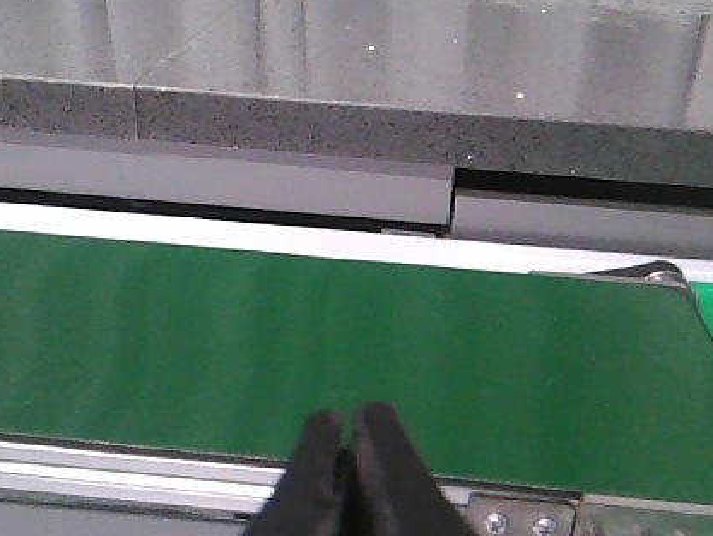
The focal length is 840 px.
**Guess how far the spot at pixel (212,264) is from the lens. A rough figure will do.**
approx. 40 centimeters

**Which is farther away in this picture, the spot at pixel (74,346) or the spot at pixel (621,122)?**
the spot at pixel (621,122)

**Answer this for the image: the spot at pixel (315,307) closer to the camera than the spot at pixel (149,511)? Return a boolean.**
false

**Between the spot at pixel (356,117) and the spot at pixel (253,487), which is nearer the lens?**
the spot at pixel (253,487)

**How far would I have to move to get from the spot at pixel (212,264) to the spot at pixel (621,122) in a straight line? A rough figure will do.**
approx. 30 centimeters

